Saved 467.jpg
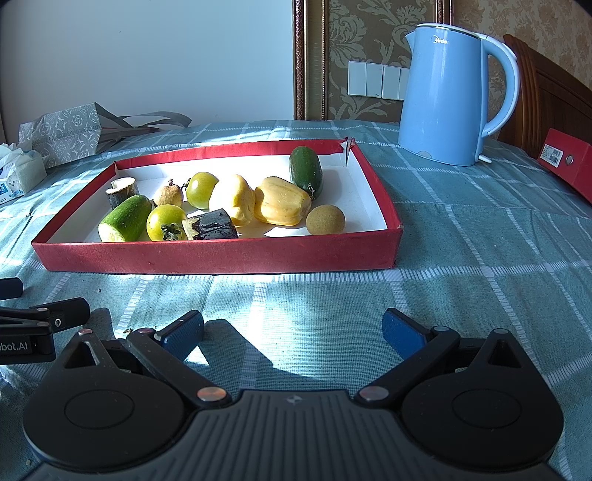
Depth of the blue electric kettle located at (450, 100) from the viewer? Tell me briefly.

Somewhere near 33.3 centimetres.

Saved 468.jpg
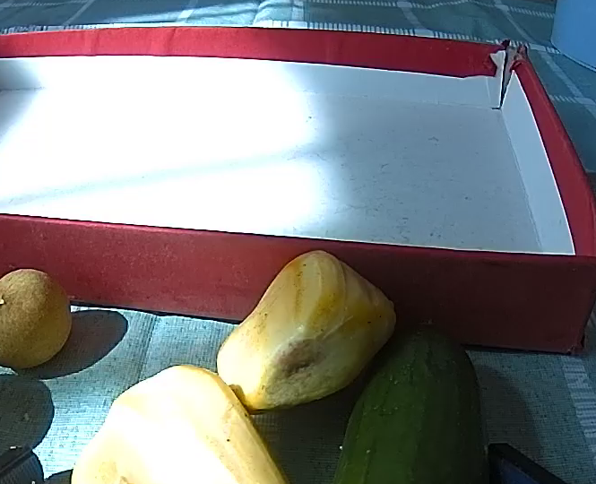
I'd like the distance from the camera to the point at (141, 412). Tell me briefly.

Approximately 13.8 centimetres.

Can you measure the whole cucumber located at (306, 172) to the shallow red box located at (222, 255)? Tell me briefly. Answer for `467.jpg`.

About 12.2 centimetres.

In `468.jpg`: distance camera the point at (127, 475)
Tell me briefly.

Roughly 12.8 centimetres from the viewpoint.

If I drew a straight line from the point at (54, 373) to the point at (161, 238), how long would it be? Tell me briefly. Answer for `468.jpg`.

Somewhere around 4.9 centimetres.

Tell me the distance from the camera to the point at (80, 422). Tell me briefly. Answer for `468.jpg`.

The camera is 16.5 centimetres from the point at (80, 422).

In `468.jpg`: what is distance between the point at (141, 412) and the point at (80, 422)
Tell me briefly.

Straight line: 3.8 centimetres.

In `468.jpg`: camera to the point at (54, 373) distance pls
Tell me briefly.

The point at (54, 373) sits about 18.0 centimetres away.

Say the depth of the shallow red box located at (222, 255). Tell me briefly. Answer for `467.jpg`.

17.4 centimetres from the camera.

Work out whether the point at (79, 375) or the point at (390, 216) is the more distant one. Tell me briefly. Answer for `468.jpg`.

The point at (390, 216) is the farther one.

